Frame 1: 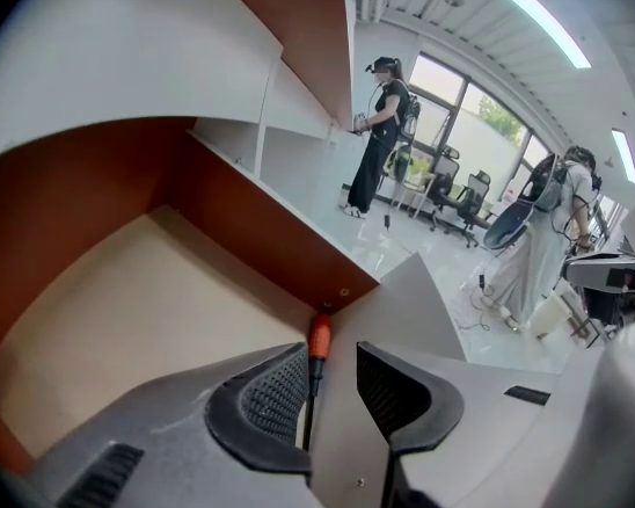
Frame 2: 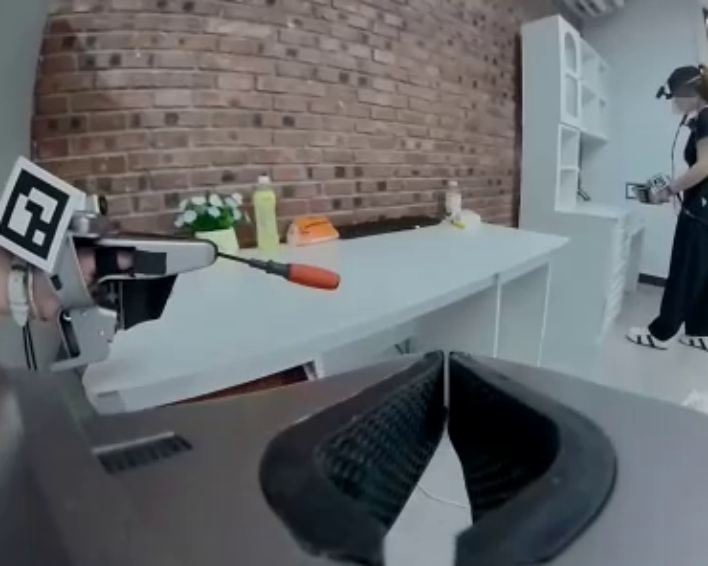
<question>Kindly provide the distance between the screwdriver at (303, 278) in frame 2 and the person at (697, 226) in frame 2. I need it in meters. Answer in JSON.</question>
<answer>{"estimate_m": 1.63}</answer>
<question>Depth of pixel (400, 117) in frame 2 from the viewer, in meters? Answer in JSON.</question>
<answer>{"estimate_m": 1.06}</answer>
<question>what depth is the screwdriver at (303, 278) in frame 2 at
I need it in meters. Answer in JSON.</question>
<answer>{"estimate_m": 0.35}</answer>
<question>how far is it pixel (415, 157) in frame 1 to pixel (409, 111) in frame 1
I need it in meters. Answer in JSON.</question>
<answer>{"estimate_m": 1.70}</answer>
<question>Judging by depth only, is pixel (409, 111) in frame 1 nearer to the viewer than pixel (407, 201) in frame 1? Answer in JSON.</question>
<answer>{"estimate": true}</answer>
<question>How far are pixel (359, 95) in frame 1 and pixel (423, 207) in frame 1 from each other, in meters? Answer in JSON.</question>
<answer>{"estimate_m": 1.94}</answer>
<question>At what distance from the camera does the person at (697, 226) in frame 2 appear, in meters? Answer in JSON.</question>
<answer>{"estimate_m": 0.70}</answer>
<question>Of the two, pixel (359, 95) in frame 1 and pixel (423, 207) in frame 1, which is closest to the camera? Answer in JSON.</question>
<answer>{"estimate": "pixel (359, 95) in frame 1"}</answer>
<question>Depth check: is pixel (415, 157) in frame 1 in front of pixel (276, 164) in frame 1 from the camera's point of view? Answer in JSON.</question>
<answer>{"estimate": false}</answer>
